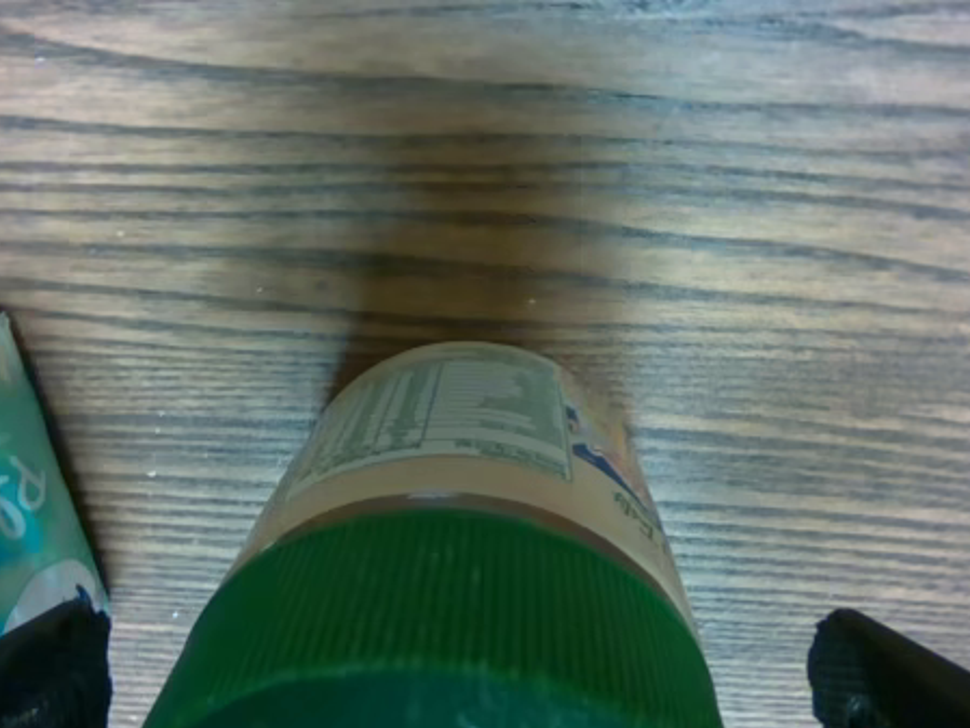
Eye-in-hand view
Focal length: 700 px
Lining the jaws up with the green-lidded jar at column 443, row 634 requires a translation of 0.003 m to the left and 0.026 m up.
